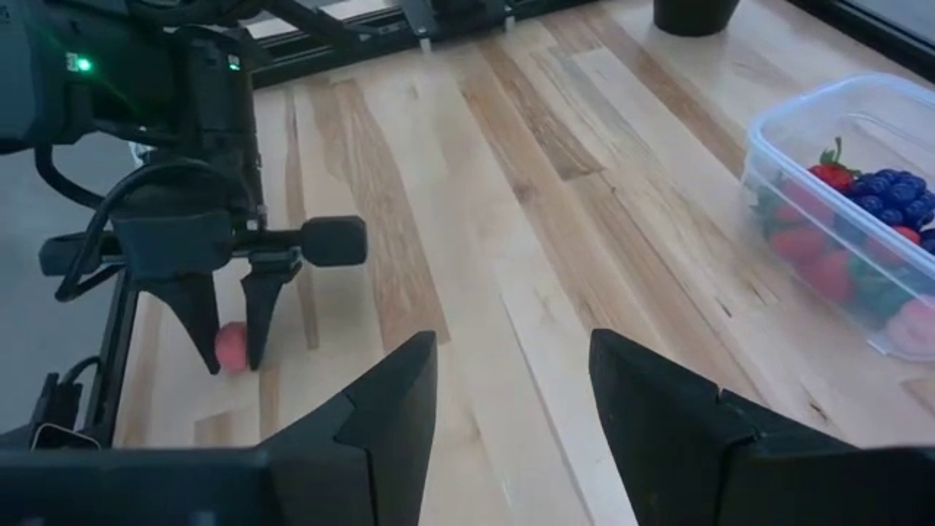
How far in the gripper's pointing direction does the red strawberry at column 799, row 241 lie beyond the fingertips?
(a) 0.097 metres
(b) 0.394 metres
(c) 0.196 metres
c
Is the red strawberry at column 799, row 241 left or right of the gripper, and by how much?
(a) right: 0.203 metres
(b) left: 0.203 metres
a
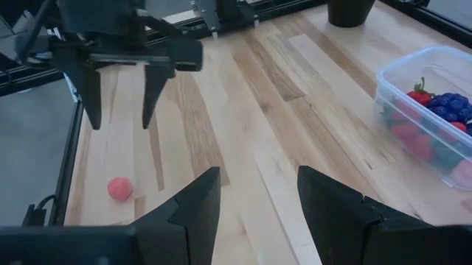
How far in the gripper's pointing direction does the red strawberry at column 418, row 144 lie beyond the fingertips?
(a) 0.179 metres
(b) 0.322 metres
a
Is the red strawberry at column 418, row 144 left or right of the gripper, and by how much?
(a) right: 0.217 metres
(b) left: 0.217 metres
a
